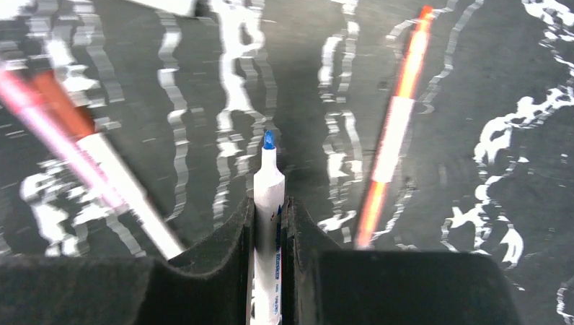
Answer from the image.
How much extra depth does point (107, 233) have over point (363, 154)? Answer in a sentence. That's about 2.9cm.
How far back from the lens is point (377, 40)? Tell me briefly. Around 16.6cm.
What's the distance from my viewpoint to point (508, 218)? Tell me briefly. 19.2cm from the camera.
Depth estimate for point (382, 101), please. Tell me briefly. Roughly 17.5cm from the viewpoint.
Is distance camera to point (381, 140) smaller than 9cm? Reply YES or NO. NO
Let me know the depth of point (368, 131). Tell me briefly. Estimated at 18.1cm.
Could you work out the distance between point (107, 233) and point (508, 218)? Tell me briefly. About 26.5cm, straight-line.
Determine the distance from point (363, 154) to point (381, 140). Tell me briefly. Somewhere around 1.4cm.
